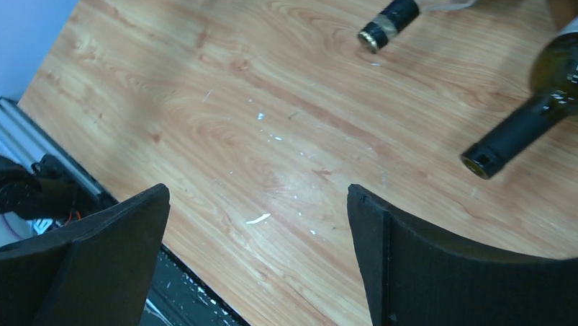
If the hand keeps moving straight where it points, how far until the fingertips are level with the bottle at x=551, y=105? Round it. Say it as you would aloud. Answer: ten centimetres
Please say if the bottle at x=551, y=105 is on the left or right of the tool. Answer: right
